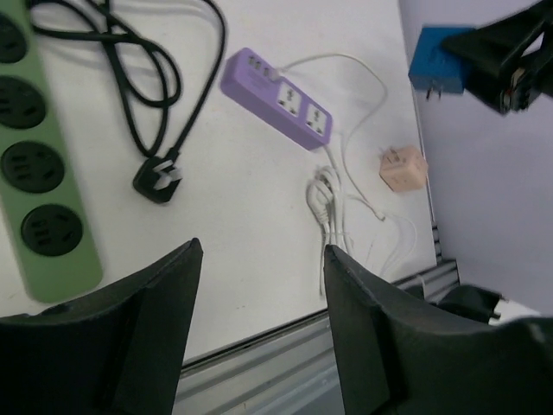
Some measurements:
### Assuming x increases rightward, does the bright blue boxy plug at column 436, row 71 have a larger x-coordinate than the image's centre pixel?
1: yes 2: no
1

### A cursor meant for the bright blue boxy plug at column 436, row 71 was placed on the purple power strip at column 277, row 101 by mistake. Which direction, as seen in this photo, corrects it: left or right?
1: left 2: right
2

